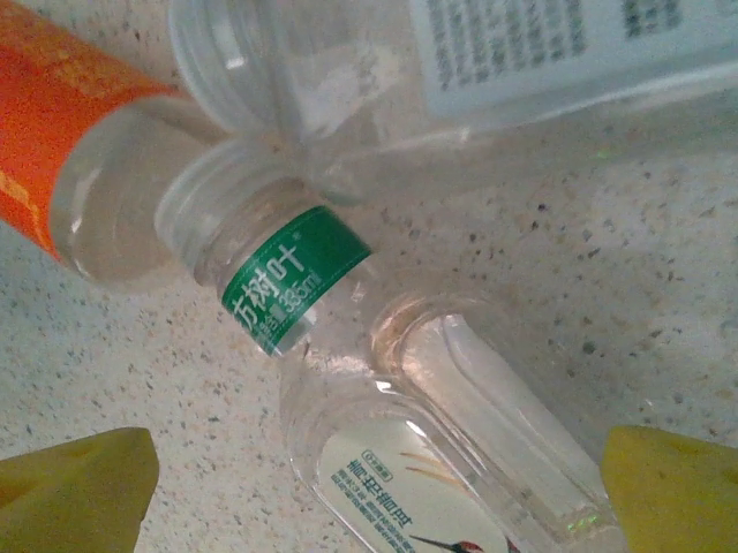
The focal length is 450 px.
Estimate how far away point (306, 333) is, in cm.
10.2
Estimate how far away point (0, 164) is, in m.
0.102
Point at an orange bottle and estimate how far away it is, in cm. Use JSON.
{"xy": [96, 135], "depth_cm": 10.1}
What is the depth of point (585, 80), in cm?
7.3
